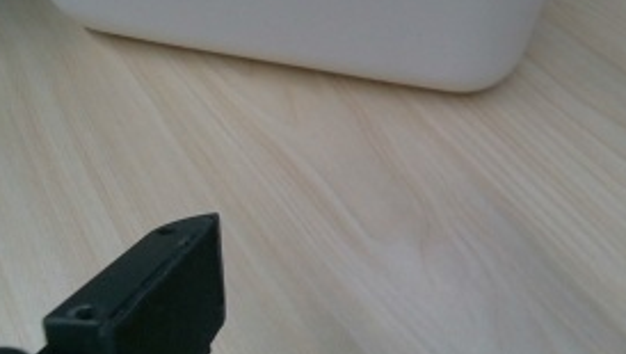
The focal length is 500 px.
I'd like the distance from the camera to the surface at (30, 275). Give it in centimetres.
20.4 centimetres
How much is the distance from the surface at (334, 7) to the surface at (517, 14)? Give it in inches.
3.0 inches
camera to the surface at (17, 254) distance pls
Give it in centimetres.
20.9 centimetres
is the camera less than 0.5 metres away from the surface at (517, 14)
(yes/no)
yes
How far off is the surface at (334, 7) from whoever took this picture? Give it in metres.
0.210 metres
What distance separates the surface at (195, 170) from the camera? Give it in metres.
0.229 metres
